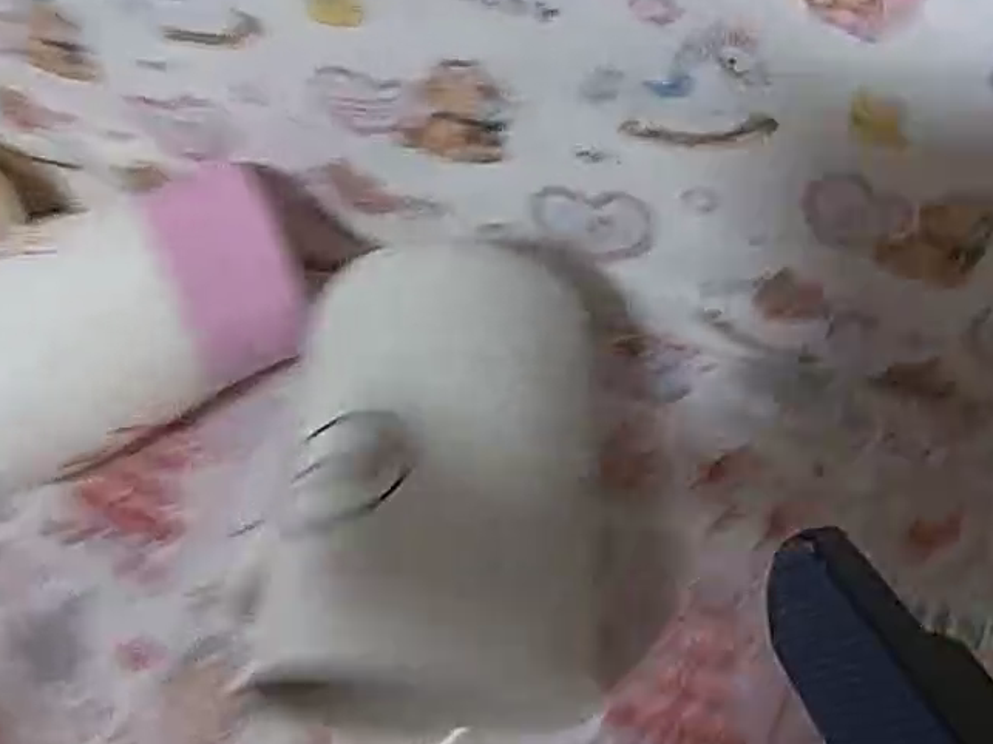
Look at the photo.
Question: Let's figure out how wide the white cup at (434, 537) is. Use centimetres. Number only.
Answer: 7.0

